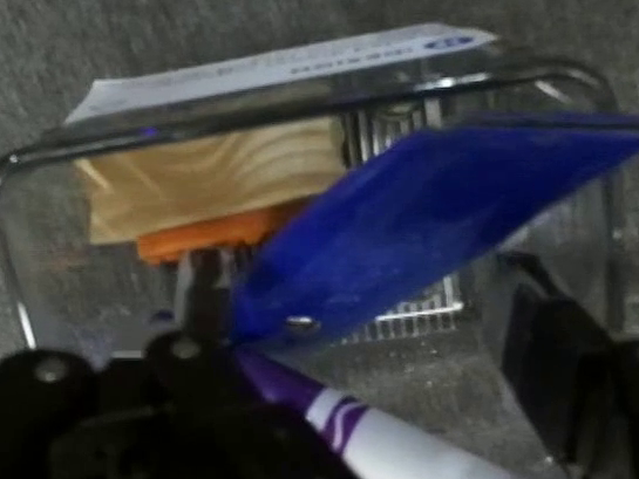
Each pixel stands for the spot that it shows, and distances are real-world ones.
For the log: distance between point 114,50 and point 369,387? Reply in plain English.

The vector from point 114,50 to point 369,387 has a length of 118mm.

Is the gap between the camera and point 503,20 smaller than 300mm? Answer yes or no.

Yes

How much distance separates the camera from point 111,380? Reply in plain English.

From the lens, point 111,380 is about 116mm away.

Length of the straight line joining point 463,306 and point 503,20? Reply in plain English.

Measured in 3D, the distance from point 463,306 to point 503,20 is 76mm.

